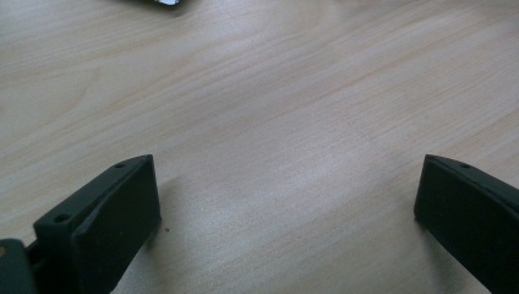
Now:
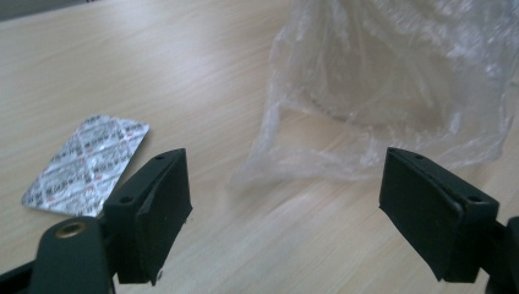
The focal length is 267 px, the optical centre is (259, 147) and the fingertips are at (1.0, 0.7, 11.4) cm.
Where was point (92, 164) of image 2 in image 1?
out of view
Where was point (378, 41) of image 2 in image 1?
out of view
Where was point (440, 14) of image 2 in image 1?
out of view
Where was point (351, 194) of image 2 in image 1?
[513, 24]
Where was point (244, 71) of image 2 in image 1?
out of view
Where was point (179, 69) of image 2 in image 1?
out of view
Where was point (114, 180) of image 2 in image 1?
out of view
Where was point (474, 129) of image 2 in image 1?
out of view
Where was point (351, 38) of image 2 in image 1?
out of view
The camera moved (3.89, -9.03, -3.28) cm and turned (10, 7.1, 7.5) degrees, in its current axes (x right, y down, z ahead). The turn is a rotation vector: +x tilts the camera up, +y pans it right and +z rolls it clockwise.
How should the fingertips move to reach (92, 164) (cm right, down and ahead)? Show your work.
Match in image 1: out of view, so can't triangulate
Depth by eye ≈ 19.6 cm
Right of the camera = (x - centre x) * depth / focal length = (92 - 259) * 19.6 / 267 = -12.3 cm
Down from the camera = (y - centre y) * depth / focal length = (164 - 147) * 19.6 / 267 = 1.2 cm
Offset = (right, down, depth) - fingertips = (-12.3, 1.2, 19.6) - (1.0, 0.7, 11.4) = (-13.3, 0.5, 8.2) cm
Between the fingers? no
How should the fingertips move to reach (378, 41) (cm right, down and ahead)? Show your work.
Match in image 1: out of view, so can't triangulate
Depth by eye ≈ 16.3 cm
Right of the camera ≈ 7.4 cm
Down from the camera ≈ -6.6 cm
Offset = (right, down, depth) - fingertips = (7.4, -6.6, 16.3) - (1.0, 0.7, 11.4) = (6.4, -7.3, 4.9) cm
Between the fingers? no
